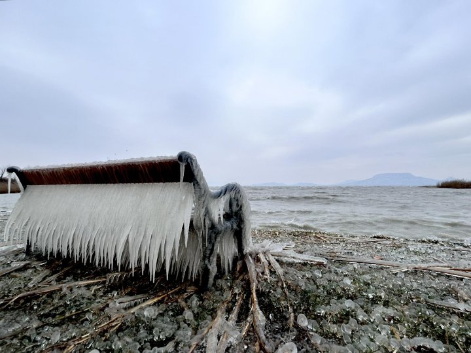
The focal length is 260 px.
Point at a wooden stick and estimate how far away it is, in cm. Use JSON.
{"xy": [256, 307], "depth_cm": 124.4}
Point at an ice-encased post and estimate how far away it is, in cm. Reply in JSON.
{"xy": [216, 225], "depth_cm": 138.0}
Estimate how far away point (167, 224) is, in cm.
127.4
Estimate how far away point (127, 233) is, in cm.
135.9
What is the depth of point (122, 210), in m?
1.427
